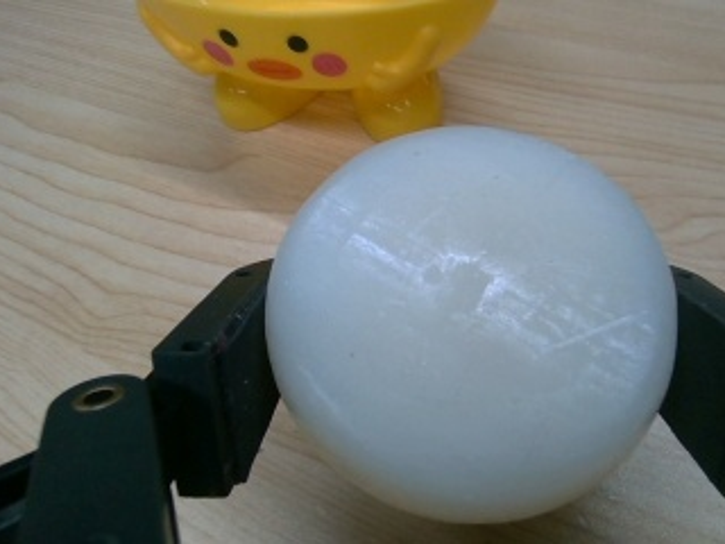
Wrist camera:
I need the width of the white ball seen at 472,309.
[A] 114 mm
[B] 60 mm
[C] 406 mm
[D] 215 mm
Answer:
B
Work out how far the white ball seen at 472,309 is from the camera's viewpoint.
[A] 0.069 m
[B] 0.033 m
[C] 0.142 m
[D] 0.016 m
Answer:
A
